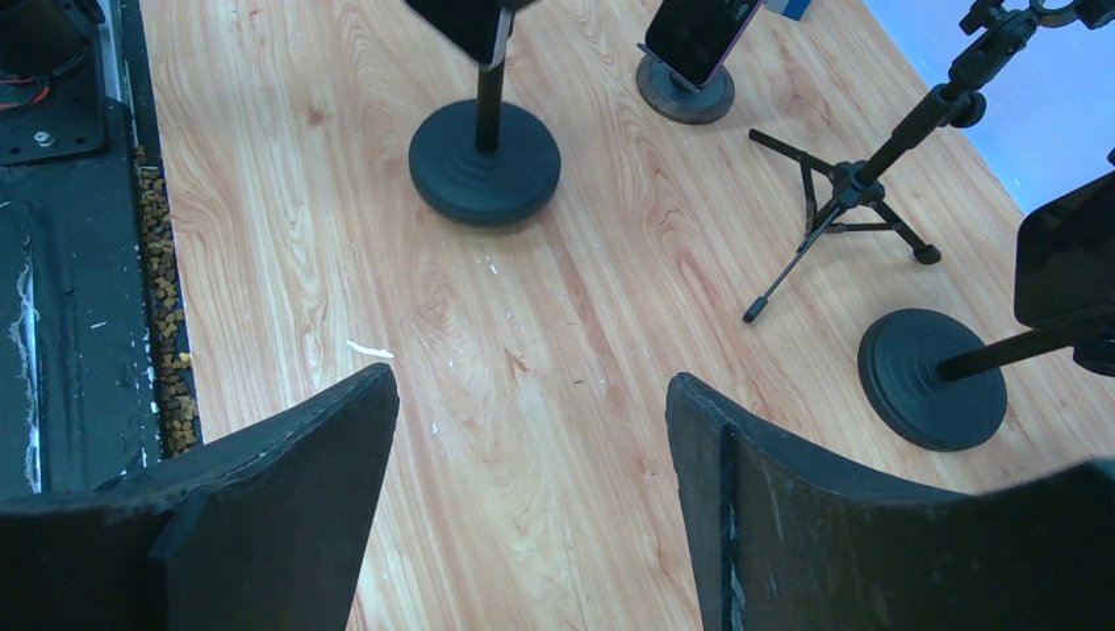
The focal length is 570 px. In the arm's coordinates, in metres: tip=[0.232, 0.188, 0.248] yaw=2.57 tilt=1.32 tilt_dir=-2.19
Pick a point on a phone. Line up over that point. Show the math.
Phone: pixel (694, 32)
Where the gripper would land: (480, 495)
Error right in the picture ≈ 0.147 m
Error up in the picture ≈ 0.345 m
Picture right, in the arm's axes = (cos(yaw), sin(yaw)) = (cos(2.57), sin(2.57)) = (-0.841, 0.541)
Picture up, in the arm's axes = (-sin(yaw), cos(yaw)) = (-0.541, -0.841)
Move = error right × picture right + error up × picture up = 0.147 × (-0.841, 0.541) + 0.345 × (-0.541, -0.841) = (-0.310, -0.211) m
Target = tip + move = (0.232, 0.188) + (-0.310, -0.211) = (-0.078, -0.023) m
Length of the move = √((-0.310)² + (-0.211)²) = 0.375 m
Lined up already (within 0.02 m)? 0.375 ≥ 0.02, so no
